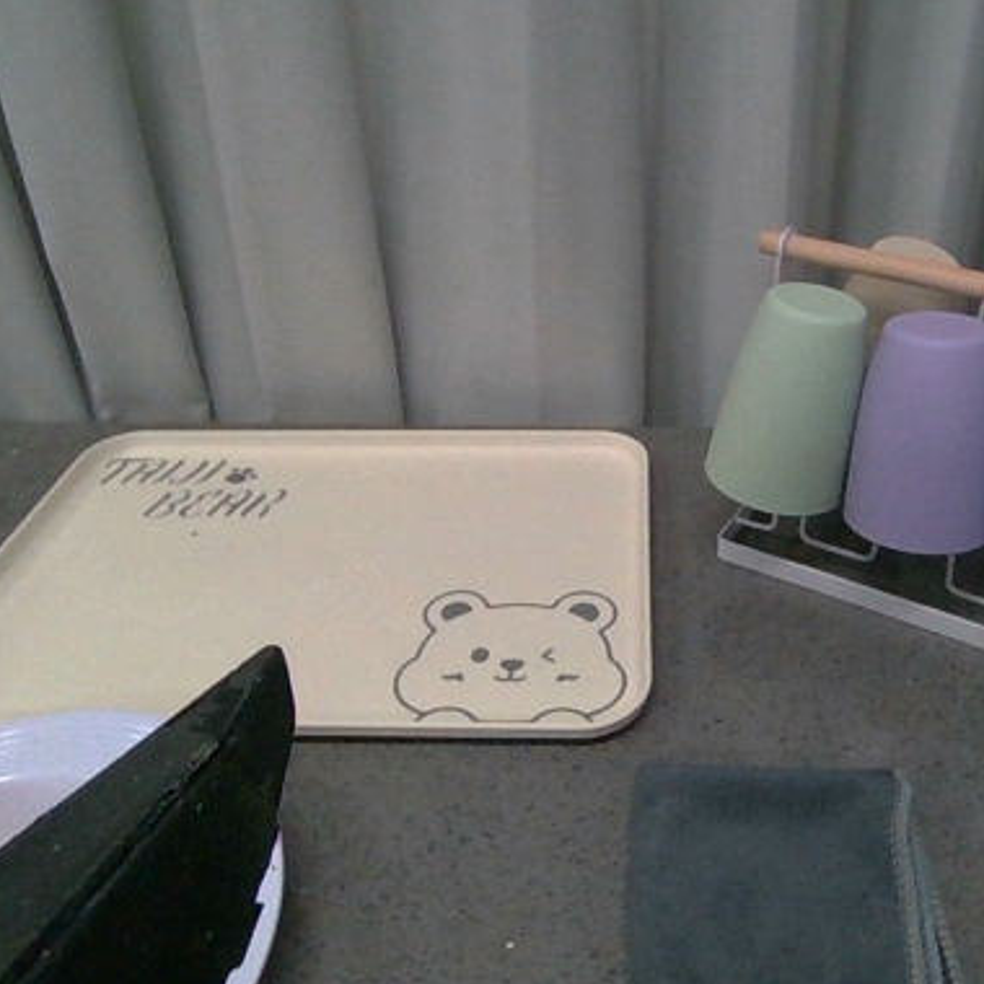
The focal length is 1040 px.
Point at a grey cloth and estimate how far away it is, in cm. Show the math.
Position in the image: (783, 920)
Endpoints: (630, 907), (938, 907)
Apparent span = 938 - 630 = 308 px
Physical span ≈ 11.9 cm
Depth = focal length × physical span / apparent span = 1040 × 11.9 / 308 = 40.2 cm
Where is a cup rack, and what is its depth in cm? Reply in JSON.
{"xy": [951, 596], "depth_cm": 56.3}
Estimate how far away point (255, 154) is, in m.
0.641
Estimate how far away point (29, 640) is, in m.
0.554
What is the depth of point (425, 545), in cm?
62.3
